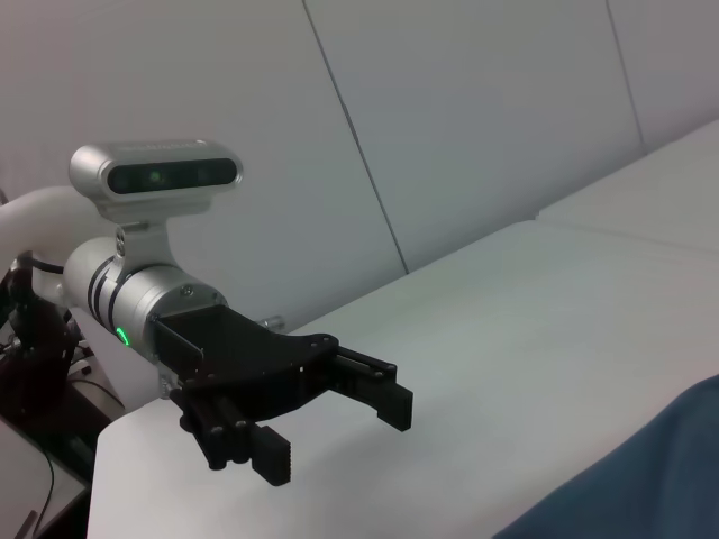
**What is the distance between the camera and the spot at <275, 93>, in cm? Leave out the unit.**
82.1

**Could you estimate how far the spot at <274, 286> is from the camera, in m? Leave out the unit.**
0.877

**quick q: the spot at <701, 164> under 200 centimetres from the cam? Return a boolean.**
True

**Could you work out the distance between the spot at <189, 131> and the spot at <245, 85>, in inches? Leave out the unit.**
3.4

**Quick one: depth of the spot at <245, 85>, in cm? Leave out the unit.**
80.8

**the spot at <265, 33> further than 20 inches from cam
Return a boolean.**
True

